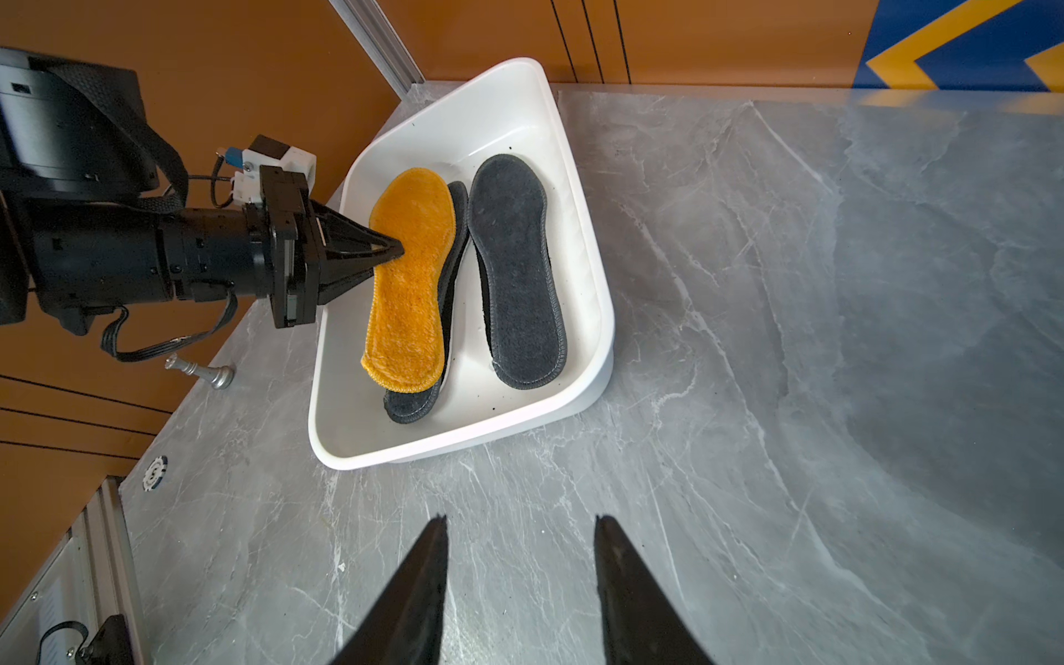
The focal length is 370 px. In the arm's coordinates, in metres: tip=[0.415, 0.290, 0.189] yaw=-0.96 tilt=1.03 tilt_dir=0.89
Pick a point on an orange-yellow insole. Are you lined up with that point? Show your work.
Orange-yellow insole: pixel (412, 275)
Spot straight below the gripper: (635, 545)
Error right in the image ≈ -0.154 m
Error up in the image ≈ 0.190 m
Image right, in the arm's axes = (cos(yaw), sin(yaw)) = (cos(-0.96), sin(-0.96)) = (0.574, -0.819)
Image up, in the arm's axes = (-sin(yaw), cos(yaw)) = (0.819, 0.574)
Move = error right · image right + error up · image up = -0.154 · (0.574, -0.819) + 0.190 · (0.819, 0.574) = (0.067, 0.235) m
Target = tip + move = (0.415, 0.290) + (0.067, 0.235) = (0.482, 0.525) m
Length of the move = √(0.067² + 0.235²) = 0.244 m
Lined up (within 0.02 m)? 0.244 ≥ 0.02, so no
